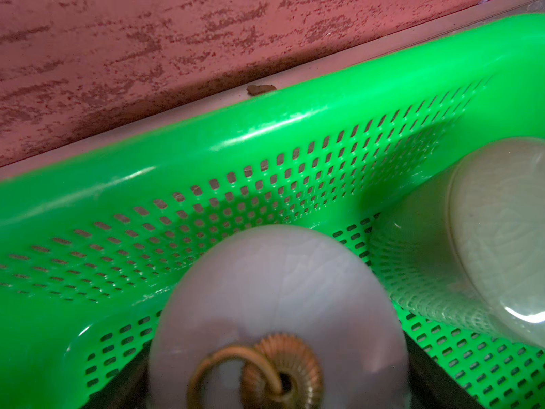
Check if the pale grey-blue tea canister at pixel <273, 283> is closer to camera than the point at <155, 19>. Reply YES or NO.

YES

which is nearer, the point at <206, 26> or the point at <32, 176>

The point at <32, 176> sits closer.

What's the depth to the point at <293, 45>?

It's roughly 22cm from the lens.

How far from the camera would you say the point at <171, 303> is?

It's roughly 7cm from the lens.

Need depth of the point at <505, 173> from the camera.

8cm from the camera.

